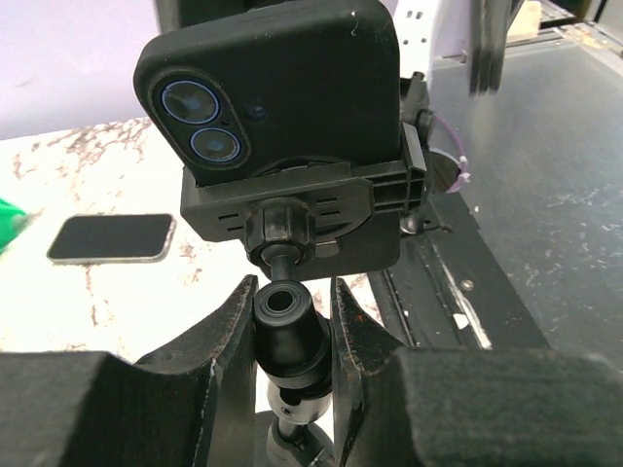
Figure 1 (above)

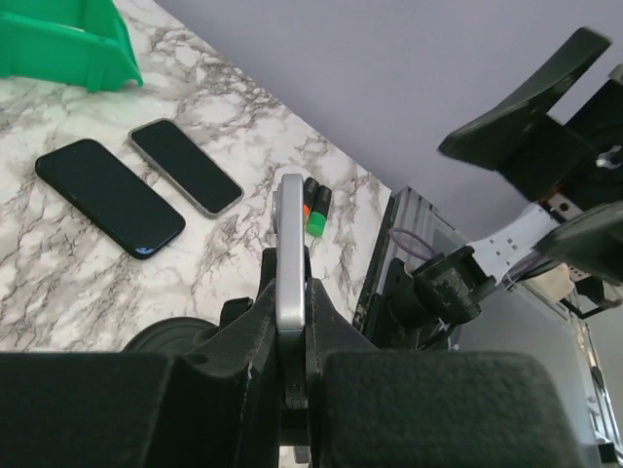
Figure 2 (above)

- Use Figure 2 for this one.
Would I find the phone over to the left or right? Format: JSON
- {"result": "left"}
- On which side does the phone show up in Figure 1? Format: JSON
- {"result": "left"}
